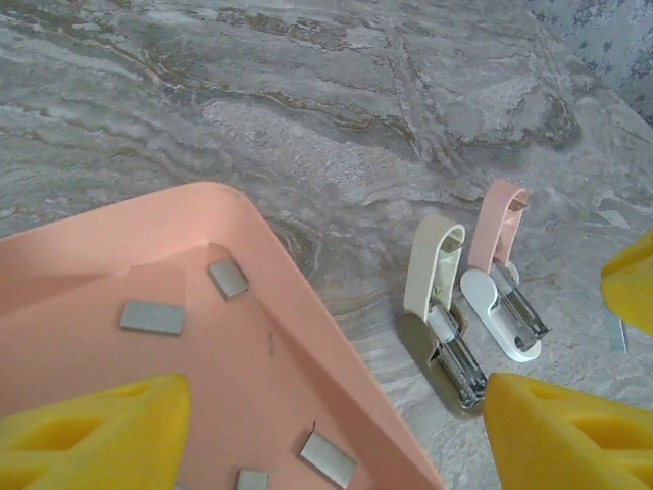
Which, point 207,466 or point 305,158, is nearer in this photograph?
point 207,466

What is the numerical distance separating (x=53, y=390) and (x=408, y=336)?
0.549 feet

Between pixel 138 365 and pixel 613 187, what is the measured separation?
1.466 feet

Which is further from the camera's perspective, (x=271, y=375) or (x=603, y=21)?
(x=603, y=21)

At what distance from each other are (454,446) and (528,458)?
15.2 cm

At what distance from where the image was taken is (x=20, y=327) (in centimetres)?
16.8

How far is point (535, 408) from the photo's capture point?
71 mm

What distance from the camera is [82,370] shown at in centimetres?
16.8

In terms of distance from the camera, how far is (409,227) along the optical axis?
0.28 meters

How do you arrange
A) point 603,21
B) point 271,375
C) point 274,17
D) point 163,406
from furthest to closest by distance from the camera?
point 603,21, point 274,17, point 271,375, point 163,406

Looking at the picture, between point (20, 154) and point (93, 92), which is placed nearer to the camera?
point (20, 154)

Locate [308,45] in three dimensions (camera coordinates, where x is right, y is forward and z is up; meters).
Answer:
(-0.020, 0.348, 0.175)

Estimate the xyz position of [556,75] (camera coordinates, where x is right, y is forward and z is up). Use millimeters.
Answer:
(281, 495, 213)

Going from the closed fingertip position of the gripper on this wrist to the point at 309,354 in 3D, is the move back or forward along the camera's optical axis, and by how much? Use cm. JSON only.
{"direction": "forward", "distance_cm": 10.0}

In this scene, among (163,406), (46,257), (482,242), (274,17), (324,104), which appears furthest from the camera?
(274,17)

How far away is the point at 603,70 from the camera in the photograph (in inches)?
22.89

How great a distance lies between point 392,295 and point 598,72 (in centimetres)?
57.7

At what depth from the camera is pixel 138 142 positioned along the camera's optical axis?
0.24 meters

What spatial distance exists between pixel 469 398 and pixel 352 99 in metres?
0.24

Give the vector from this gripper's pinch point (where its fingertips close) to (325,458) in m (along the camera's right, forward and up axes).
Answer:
(-0.004, 0.088, -0.062)

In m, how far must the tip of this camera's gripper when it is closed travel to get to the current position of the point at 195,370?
0.11

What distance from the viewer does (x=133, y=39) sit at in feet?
0.92

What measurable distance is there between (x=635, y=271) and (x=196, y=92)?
0.27 m

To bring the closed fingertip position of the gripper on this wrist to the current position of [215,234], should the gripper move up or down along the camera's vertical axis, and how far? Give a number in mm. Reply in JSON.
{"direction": "up", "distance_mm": 41}

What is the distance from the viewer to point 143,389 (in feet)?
0.26

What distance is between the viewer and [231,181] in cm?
24.7

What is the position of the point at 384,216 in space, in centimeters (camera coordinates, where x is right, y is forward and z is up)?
(3.6, 27.3, 2.0)
